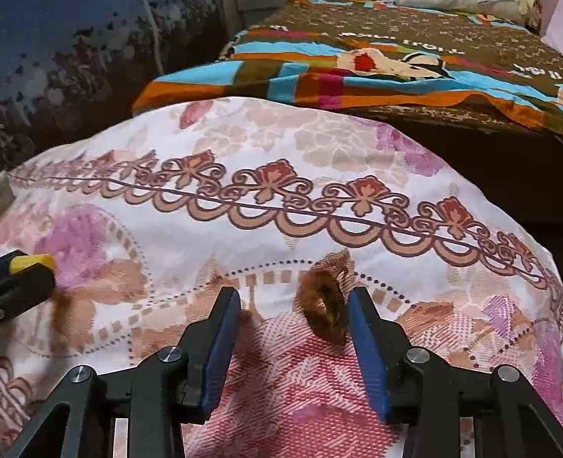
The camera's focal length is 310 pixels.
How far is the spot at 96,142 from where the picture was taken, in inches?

9.6

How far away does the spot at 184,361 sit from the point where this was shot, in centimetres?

7.5

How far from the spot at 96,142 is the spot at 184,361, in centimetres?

24.9

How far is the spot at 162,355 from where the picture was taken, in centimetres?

7.6

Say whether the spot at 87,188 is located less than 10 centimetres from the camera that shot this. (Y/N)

N

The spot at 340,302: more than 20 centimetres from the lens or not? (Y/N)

N

